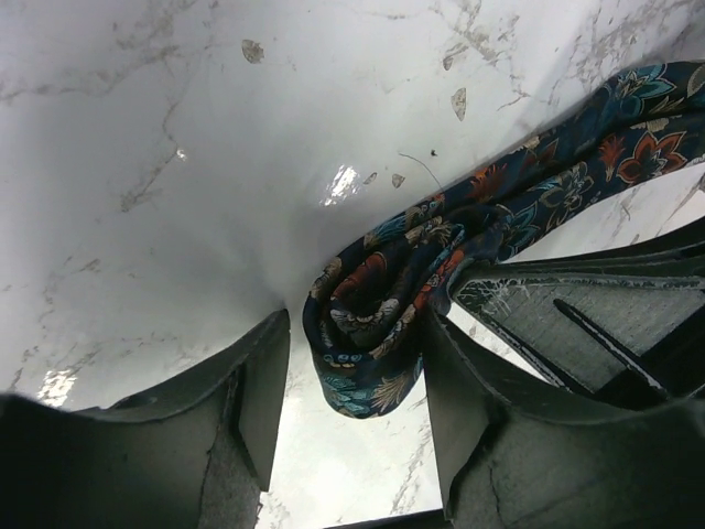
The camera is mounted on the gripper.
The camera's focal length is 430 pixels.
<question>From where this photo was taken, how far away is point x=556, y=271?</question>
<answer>Roughly 15.2 centimeters.</answer>
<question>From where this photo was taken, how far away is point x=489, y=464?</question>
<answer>Roughly 7.0 centimeters.</answer>
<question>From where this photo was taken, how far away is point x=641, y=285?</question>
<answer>Roughly 14.4 centimeters.</answer>
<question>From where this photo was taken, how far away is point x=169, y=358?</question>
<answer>Roughly 13.4 centimeters.</answer>
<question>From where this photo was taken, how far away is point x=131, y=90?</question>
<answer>Roughly 9.4 centimeters.</answer>
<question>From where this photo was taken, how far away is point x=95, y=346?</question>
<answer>Roughly 11.9 centimeters.</answer>
